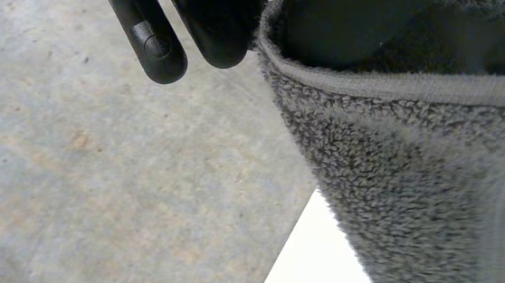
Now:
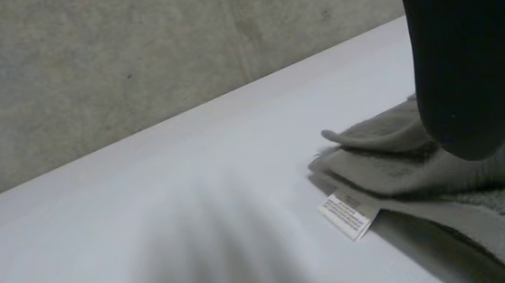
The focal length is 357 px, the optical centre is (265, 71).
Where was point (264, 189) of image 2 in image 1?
out of view
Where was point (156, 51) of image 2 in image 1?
[250, 178]
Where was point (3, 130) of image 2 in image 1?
out of view
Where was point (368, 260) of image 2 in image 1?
out of view
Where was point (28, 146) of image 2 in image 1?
out of view
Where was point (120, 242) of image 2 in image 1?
out of view
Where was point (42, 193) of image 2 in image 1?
out of view
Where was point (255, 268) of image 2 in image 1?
out of view
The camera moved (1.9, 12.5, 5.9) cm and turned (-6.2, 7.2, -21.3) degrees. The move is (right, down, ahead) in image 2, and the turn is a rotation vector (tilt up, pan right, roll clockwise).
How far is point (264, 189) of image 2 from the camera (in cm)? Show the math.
In image 1: out of view, so can't triangulate
Depth ~ 38.4 cm
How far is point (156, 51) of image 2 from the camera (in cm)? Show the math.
In image 1: (250, 178)
Lens distortion: small
Corrected for the turn = (250, 178) rotated by (6.2, -7.2, 21.3) degrees = (176, 119)
Parallax in y = 119 - 51 = 68 px
Pixels from centre = 119 - 71 = 48 px
Depth = (focal length * move down - pixels from centre * move ahead) / parallax = (357 * 12.5 - 48 * 5.9) / 68 = (4462.5 - 283.2) / 68 = 4179.3 / 68 = 61.5 cm
